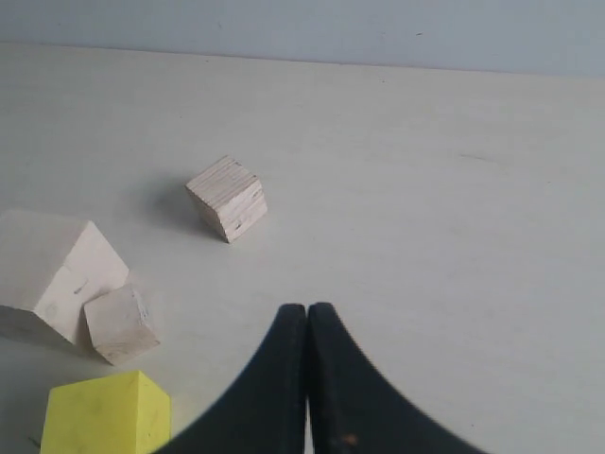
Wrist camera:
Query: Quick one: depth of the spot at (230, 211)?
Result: 41.1 centimetres.
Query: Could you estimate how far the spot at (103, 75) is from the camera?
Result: 63.6 centimetres.
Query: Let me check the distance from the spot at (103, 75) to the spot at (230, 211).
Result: 35.5 centimetres.
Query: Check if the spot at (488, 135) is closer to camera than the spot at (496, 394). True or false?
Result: False.
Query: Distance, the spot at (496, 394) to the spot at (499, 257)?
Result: 11.6 centimetres.
